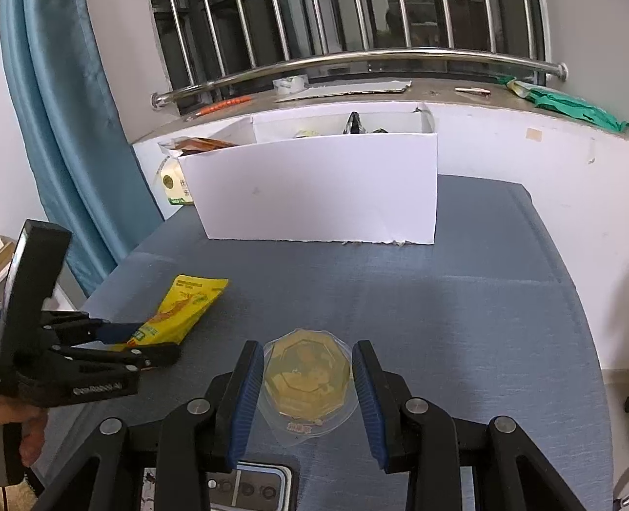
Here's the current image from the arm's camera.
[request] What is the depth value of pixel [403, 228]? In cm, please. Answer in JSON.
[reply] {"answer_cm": 30.1}
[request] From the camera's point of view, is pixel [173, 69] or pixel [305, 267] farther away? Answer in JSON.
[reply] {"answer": "pixel [173, 69]"}
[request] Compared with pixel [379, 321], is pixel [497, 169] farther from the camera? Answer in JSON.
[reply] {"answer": true}
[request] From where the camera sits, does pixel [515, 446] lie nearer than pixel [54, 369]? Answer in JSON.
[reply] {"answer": true}
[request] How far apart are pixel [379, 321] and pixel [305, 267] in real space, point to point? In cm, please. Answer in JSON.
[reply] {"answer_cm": 10.2}
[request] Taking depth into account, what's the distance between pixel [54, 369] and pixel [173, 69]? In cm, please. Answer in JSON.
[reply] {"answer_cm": 105.1}
